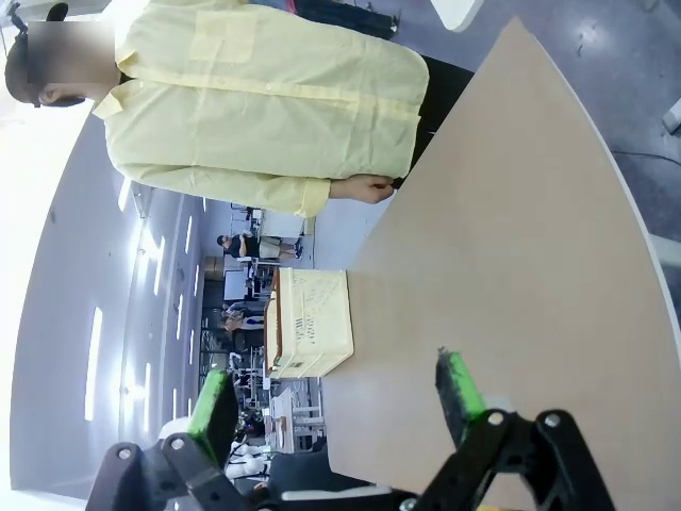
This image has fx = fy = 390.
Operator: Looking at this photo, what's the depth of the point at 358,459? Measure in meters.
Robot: approx. 0.937 m
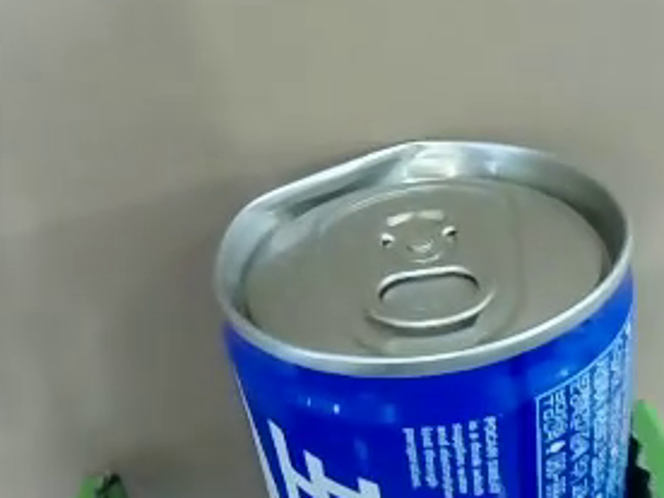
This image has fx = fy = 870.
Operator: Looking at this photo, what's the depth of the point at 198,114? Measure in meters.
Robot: approx. 0.123 m
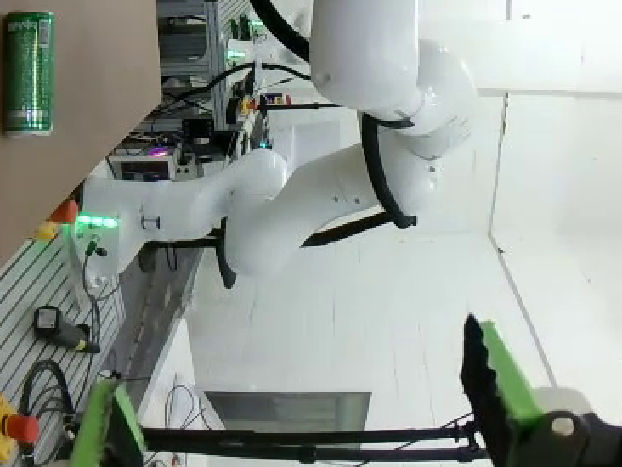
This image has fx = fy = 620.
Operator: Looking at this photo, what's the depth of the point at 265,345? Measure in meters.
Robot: approx. 3.869 m
